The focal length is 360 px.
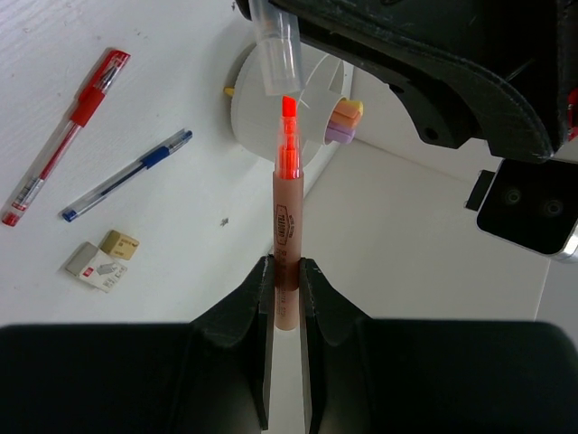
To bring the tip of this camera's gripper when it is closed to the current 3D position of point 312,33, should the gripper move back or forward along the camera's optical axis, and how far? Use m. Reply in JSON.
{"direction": "back", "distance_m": 0.036}

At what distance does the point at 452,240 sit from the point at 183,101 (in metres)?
0.679

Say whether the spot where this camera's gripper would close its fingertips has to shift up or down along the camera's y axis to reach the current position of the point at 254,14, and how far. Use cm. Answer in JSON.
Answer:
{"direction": "up", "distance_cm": 7.6}

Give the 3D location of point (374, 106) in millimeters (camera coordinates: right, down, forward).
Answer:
(218, -269, 875)

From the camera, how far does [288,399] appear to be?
651mm

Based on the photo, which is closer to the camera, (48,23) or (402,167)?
(48,23)

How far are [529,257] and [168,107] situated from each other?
0.802m

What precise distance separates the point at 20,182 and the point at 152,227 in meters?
0.160

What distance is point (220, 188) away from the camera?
0.492 m

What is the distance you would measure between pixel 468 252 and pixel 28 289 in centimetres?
79.1

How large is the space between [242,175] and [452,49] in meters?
0.441

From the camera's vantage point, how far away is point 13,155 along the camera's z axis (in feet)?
0.750

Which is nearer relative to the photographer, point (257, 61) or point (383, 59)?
point (383, 59)

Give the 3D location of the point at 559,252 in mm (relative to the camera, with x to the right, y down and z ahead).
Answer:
(120, 16, 154)

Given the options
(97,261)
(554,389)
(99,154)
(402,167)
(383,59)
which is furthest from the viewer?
(402,167)

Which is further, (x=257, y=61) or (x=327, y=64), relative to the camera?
(x=327, y=64)

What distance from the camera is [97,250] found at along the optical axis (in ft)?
1.026

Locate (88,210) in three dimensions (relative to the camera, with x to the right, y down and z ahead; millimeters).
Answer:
(-164, -4, 295)

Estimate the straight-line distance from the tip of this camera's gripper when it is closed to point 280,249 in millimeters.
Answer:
15

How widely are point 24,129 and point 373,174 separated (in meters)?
0.796

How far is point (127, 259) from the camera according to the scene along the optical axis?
35.6 cm

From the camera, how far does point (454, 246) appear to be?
79.4cm

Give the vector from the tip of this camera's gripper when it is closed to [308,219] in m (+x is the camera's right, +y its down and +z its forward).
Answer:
(0.054, -0.012, 0.707)

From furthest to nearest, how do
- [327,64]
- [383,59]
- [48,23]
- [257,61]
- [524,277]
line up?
[524,277] → [327,64] → [257,61] → [48,23] → [383,59]

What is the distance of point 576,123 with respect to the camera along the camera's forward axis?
13.0 cm

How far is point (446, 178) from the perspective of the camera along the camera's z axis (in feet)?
2.944

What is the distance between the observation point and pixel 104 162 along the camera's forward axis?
11.62 inches
